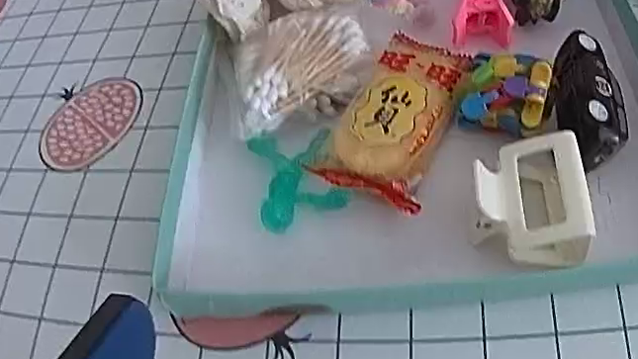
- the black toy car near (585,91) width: 3.4 cm
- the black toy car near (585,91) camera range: 26.8 cm
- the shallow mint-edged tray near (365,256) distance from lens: 25.7 cm
